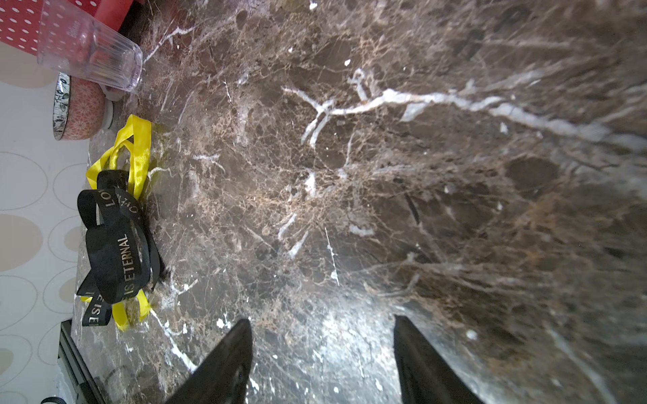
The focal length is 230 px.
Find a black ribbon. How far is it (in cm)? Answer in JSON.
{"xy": [118, 239], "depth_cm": 30.7}
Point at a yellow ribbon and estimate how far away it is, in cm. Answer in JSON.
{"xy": [138, 127], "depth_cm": 28.9}
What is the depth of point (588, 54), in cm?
8.8
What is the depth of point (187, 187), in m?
0.246
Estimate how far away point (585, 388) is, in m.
0.084
